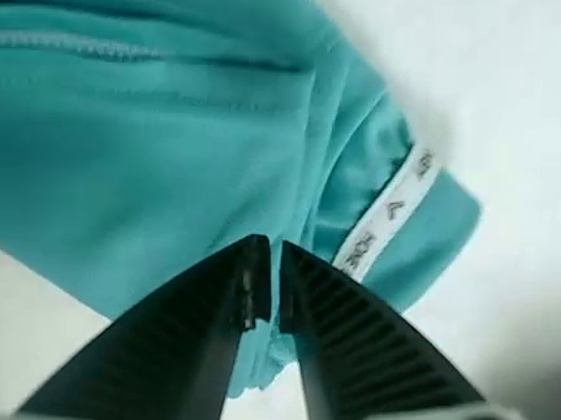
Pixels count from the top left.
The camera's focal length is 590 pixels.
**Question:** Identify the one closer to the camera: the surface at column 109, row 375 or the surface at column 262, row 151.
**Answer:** The surface at column 109, row 375

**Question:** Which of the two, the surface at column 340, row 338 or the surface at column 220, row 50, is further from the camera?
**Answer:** The surface at column 220, row 50

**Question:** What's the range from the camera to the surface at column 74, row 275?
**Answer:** 0.181m

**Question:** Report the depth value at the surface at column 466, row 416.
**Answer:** 0.079m

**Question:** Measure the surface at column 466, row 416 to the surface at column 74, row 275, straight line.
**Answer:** 0.134m

